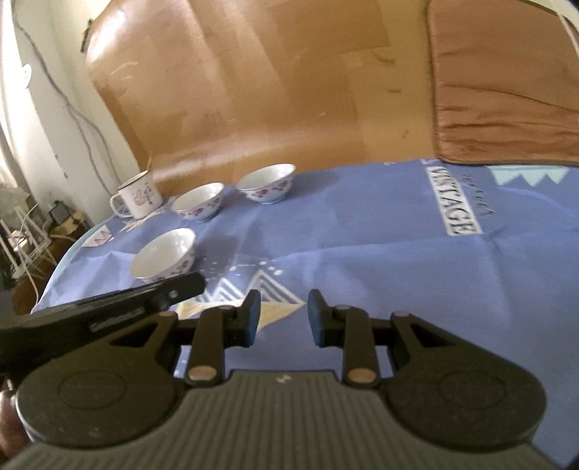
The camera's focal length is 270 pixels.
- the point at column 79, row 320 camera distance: 10 centimetres
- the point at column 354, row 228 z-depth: 29 centimetres
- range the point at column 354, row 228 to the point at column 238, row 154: 36 centimetres
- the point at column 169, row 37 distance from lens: 42 centimetres
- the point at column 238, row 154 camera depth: 56 centimetres
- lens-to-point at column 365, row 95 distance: 41 centimetres
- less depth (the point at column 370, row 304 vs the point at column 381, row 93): the point at column 370, row 304
